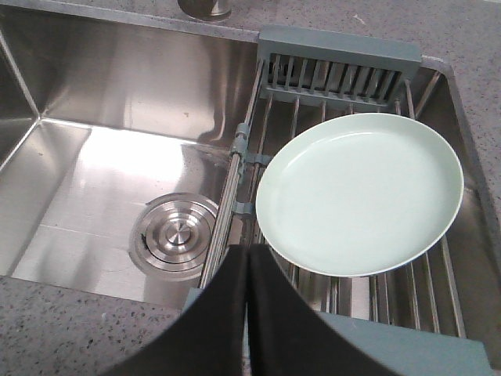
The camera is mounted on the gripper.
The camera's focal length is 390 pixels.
closer to camera (the plate vs the slotted caddy): The plate
the plate width: 18.1 centimetres
